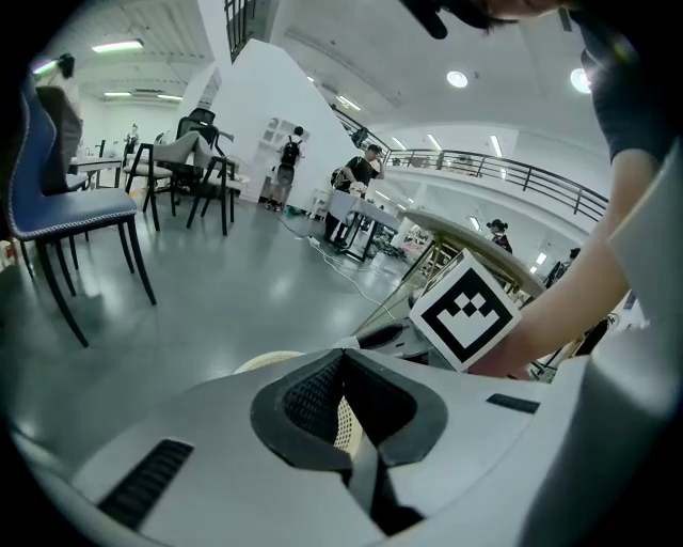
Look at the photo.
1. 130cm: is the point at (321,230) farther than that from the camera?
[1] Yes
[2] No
1
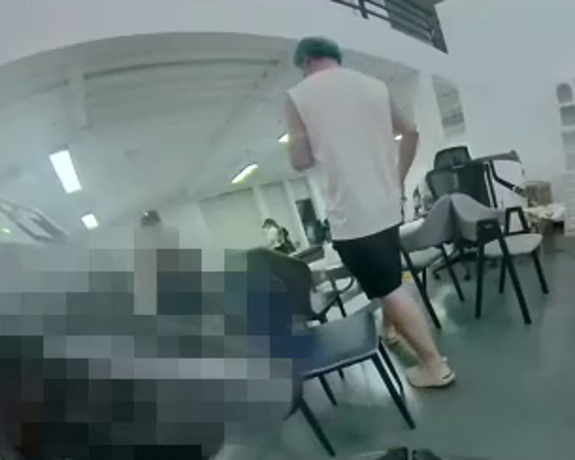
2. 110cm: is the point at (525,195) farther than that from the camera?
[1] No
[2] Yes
2
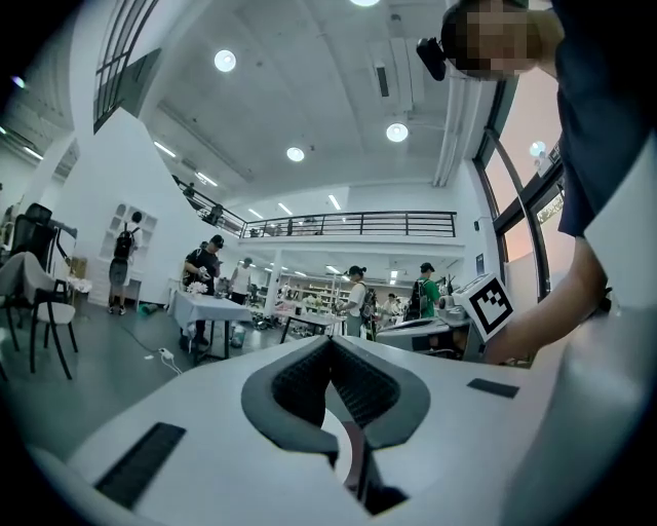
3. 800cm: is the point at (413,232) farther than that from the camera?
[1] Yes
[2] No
2
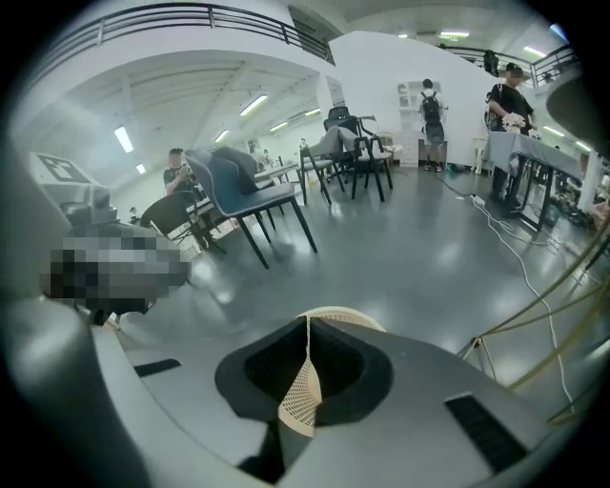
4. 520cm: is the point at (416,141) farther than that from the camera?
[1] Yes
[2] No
2
